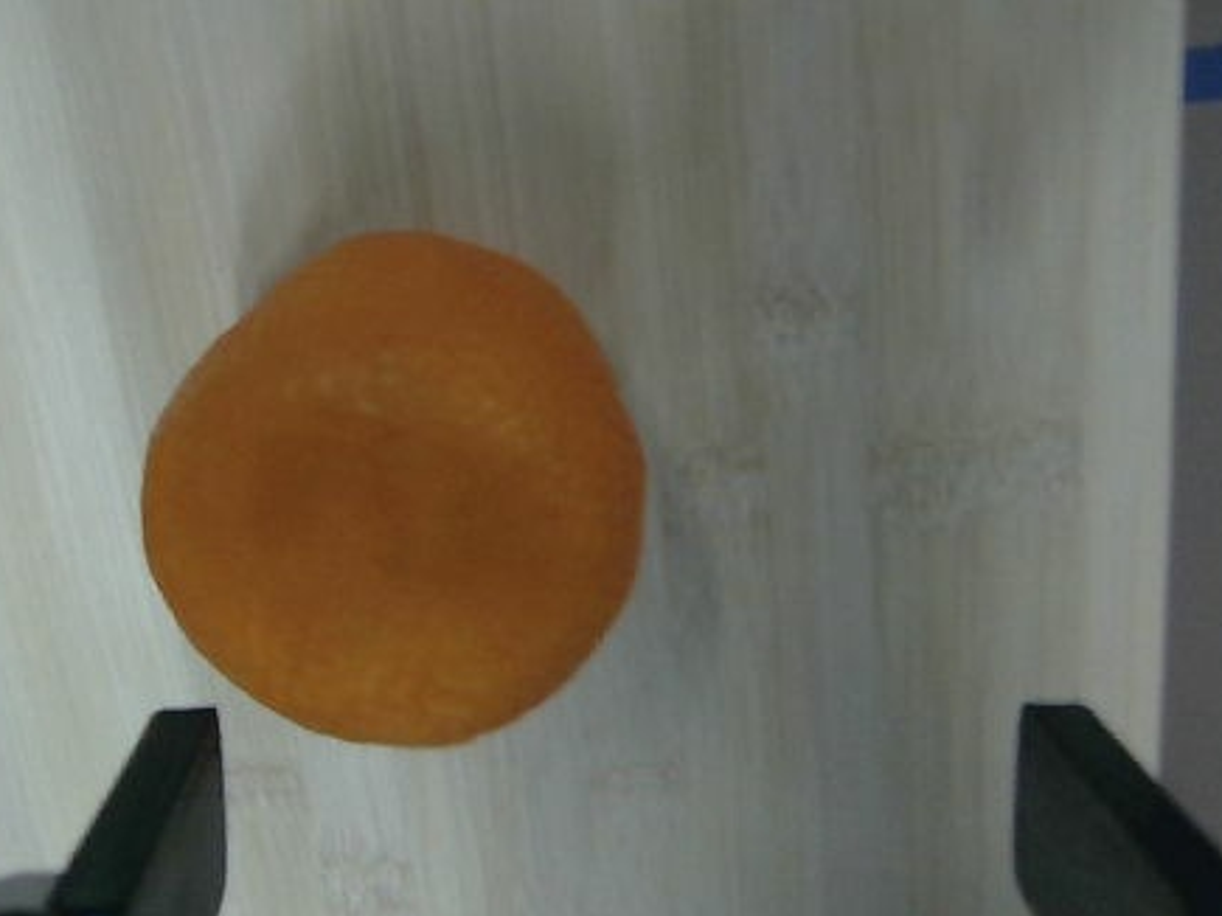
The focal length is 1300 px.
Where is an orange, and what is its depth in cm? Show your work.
Location: (397, 465)
Edge pixels: (226, 676), (582, 320)
Size in pixels = sqrt((582 - 226)^2 + (676 - 320)^2) = 503 px
Actual size: about 7.1 cm
Distance = focal length * actual size / size in pixels = 1300 * 7.1 / 503 = 18.3 cm
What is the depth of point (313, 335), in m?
0.176
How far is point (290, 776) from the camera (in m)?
0.262
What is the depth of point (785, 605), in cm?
24.7
